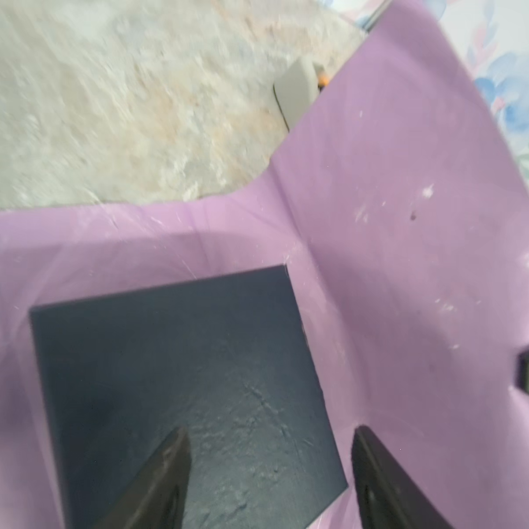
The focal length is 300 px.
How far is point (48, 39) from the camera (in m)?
0.218
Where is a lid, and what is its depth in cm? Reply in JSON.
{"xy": [179, 375], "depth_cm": 13.5}
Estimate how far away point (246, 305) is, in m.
0.166
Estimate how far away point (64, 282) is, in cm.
18.3
